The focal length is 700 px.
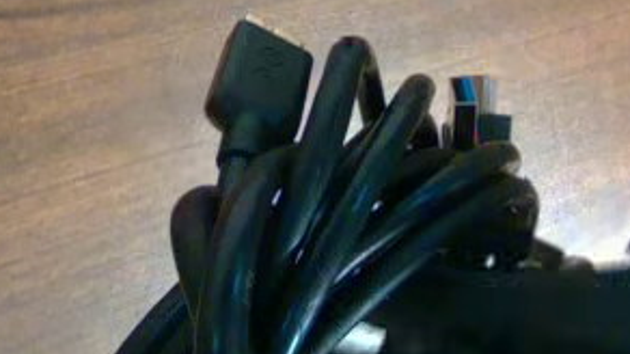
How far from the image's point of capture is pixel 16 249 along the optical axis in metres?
0.283

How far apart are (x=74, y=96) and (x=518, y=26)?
28.0 centimetres

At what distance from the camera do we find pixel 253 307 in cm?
9.1

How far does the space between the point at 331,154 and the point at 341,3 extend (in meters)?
0.277

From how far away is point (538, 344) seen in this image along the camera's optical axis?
0.116m

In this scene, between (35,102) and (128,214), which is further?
(128,214)

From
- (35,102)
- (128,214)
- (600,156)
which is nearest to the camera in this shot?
(35,102)

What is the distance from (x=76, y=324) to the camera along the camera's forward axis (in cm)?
30.1

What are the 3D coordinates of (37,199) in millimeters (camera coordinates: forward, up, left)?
(286, -10, 117)

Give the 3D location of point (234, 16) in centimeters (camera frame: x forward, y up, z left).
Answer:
(33.1, 7.7, 3.9)

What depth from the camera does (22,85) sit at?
279 mm

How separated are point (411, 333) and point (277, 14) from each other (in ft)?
0.824

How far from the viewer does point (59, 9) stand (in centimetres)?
28.4

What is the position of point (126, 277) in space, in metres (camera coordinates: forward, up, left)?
(0.312, -0.045, 0.086)

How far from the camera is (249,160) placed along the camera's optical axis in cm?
10.2

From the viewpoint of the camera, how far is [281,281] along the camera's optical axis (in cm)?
9.6

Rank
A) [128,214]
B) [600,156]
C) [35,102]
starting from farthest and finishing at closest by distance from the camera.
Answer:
[600,156]
[128,214]
[35,102]

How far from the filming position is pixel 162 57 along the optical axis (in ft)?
1.025

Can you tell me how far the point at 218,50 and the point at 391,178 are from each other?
0.766 feet

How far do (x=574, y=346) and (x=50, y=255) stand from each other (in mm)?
235

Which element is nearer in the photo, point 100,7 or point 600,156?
point 100,7

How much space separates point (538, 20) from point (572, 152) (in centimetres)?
9.3
